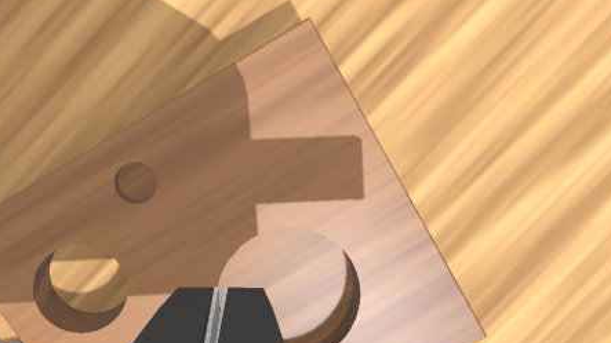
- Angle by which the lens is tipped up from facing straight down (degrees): 11 deg
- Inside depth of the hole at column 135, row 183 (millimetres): 5 mm
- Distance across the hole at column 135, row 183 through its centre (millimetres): 10 mm
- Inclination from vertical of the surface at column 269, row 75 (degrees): 90 deg
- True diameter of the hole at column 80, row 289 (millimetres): 22 mm
